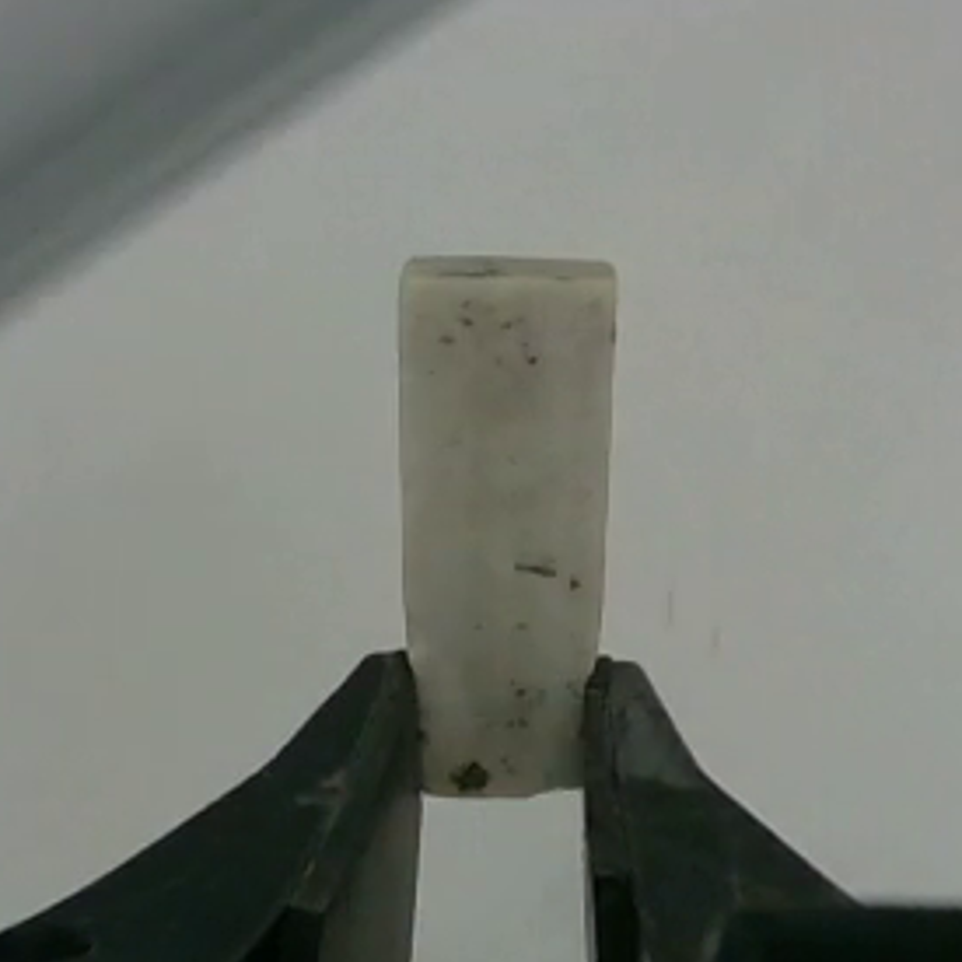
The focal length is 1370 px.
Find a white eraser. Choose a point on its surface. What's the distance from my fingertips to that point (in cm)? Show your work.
Where the fingertips would meet: at (497, 690), depth ≈ 14.9 cm
White eraser: at (508, 337), depth ≈ 12.2 cm
Ahead = object depth - fingertip depth = 12.2 - 14.9 = -2.7 cm
Right of the fingertips ≈ 0.2 cm
Down from the fingertips ≈ -3.4 cm
Straight-line distance = √(ahead² + right² + down²) = √((-2.7)² + 0.2² + (-3.4)²) = 4.3 cm
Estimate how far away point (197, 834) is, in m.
0.096
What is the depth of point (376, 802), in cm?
11.5
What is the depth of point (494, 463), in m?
0.126
